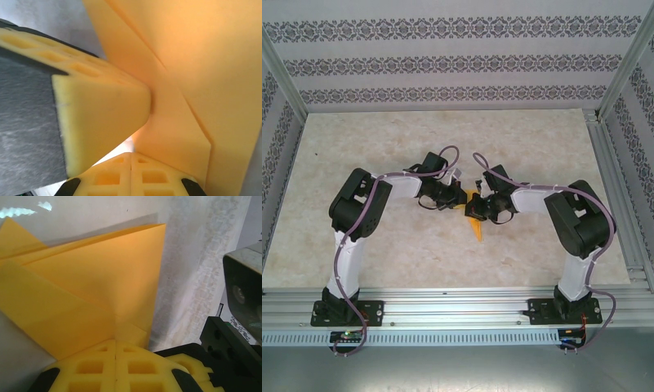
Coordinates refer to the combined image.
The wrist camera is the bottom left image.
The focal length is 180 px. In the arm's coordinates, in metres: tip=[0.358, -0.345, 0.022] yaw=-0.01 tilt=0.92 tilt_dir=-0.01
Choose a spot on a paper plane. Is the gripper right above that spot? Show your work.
Paper plane: at (108, 272)
Going straight down, the gripper lands at: (109, 345)
Gap right in the image ≈ -0.004 m
Gap up in the image ≈ 0.044 m
Image right, in the arm's axes = (cos(yaw), sin(yaw)) = (cos(-0.01), sin(-0.01)) = (1.000, -0.010)
Image up, in the arm's axes = (-sin(yaw), cos(yaw)) = (0.010, 1.000)
Move = gap right × image right + gap up × image up = -0.004 × (1.000, -0.010) + 0.044 × (0.010, 1.000) = (-0.004, 0.044) m
Target = tip + move = (0.358, -0.345) + (-0.004, 0.044) = (0.354, -0.301) m
Length of the move = √((-0.004)² + 0.044²) = 0.044 m
Lined up (within 0.02 m)? 0.044 ≥ 0.02, so no
